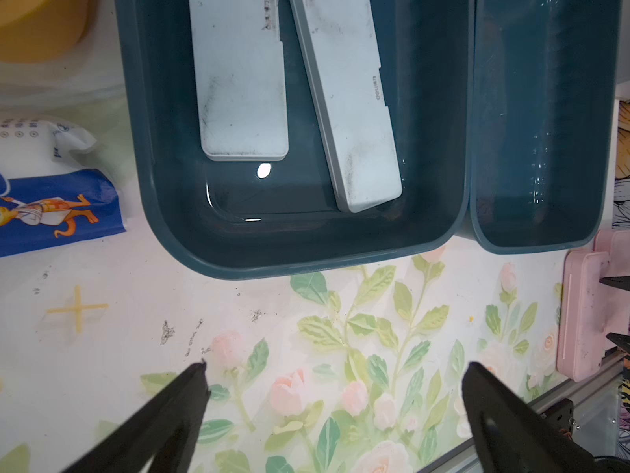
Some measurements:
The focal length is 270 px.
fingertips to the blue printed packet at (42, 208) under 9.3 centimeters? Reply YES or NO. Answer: NO.
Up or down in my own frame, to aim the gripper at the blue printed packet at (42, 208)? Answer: Up.
